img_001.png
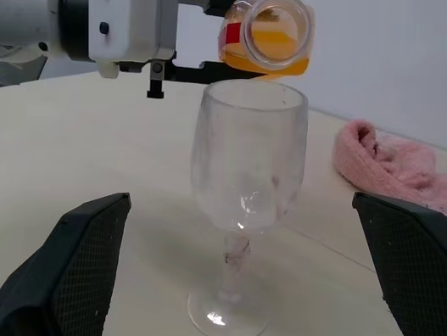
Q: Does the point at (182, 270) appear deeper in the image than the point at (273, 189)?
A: yes
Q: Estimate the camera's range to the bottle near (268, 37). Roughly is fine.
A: 19 cm
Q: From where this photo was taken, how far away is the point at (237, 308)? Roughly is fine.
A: 26 cm
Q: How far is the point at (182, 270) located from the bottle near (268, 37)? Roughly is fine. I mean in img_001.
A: 20 cm
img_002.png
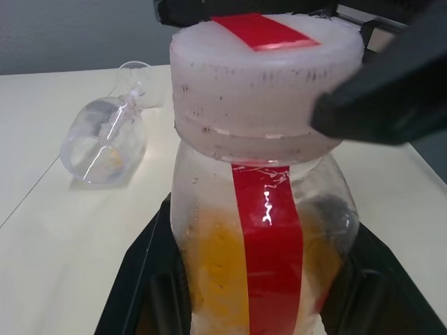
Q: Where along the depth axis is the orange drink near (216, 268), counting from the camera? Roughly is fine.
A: 6 cm
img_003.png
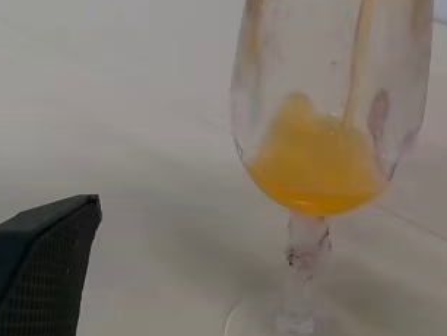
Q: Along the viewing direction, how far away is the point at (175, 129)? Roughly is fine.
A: 44 cm
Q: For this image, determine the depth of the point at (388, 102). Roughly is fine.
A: 18 cm
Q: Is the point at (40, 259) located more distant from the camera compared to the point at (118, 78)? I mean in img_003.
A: no
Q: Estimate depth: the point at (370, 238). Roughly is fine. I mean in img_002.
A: 7 cm
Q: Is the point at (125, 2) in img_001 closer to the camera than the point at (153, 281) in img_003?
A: yes
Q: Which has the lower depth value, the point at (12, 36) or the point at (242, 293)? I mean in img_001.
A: the point at (12, 36)
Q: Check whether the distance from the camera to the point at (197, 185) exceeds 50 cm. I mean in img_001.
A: no
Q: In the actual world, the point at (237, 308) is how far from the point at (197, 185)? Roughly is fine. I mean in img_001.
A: 12 cm
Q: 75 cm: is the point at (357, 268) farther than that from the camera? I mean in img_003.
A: no
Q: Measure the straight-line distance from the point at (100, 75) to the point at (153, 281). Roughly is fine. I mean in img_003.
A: 26 cm
